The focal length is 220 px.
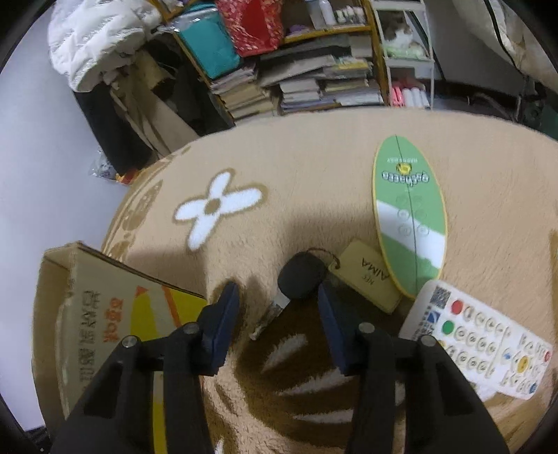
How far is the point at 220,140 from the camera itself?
0.911ft

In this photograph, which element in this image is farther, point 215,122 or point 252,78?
point 215,122

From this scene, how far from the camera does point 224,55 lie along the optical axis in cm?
54.9

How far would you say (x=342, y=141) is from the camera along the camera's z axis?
18.5 centimetres

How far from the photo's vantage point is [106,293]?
0.076m

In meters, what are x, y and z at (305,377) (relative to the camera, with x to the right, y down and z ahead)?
(0.016, 0.087, 0.107)

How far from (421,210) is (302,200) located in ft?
0.295

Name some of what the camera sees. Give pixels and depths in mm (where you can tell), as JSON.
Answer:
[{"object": "tan patterned rug", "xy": [314, 174], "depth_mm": 175}, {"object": "black-headed key", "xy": [302, 279], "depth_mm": 132}, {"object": "tan tag", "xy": [370, 279], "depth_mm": 120}, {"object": "box", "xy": [105, 314], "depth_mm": 72}, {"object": "white button remote", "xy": [482, 345]}, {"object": "green oval card", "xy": [408, 217], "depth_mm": 124}]

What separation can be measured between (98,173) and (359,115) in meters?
1.059

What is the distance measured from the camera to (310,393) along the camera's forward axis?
101mm

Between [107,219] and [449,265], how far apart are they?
4.069 feet

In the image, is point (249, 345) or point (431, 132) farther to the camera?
point (431, 132)

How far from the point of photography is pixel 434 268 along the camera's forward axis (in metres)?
0.103

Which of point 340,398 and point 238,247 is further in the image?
point 238,247

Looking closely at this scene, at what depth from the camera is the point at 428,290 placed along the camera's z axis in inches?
3.47

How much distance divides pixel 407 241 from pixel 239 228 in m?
0.126

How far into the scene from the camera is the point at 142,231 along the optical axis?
0.240 meters

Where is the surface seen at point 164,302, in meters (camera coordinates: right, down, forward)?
(-0.071, 0.043, 0.114)
